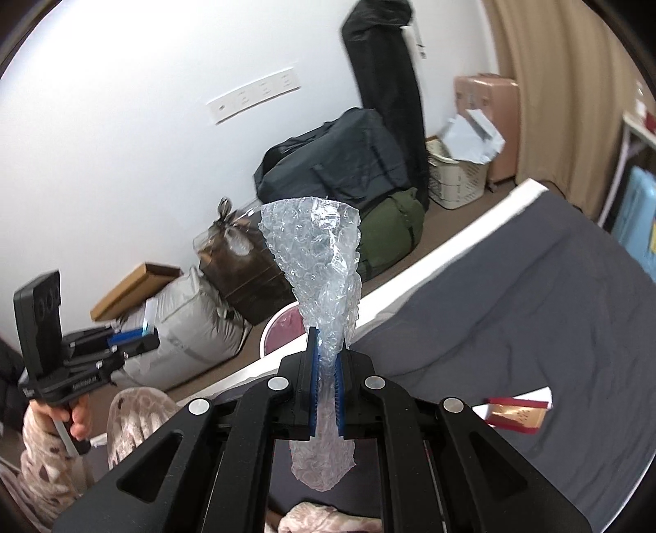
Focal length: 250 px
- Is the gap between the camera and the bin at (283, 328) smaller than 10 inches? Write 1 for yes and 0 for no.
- 0
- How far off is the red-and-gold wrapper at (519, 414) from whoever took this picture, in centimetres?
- About 20.8 centimetres.
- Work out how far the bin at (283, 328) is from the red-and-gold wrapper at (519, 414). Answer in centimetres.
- About 64.7 centimetres.
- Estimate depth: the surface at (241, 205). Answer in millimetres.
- About 947 millimetres.
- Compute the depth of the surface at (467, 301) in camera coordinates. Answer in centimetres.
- About 34.7 centimetres.
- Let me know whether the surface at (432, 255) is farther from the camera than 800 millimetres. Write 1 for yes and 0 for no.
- 0
